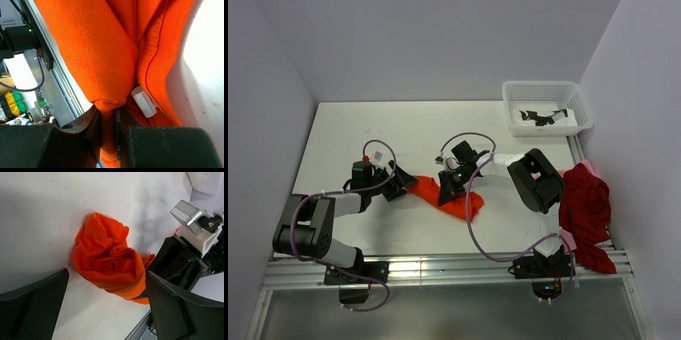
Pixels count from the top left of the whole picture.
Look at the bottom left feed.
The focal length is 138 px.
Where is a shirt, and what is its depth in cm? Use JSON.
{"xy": [108, 259], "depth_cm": 15.4}
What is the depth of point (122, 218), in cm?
22.0
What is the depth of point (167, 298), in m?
0.09
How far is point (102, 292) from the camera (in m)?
0.22
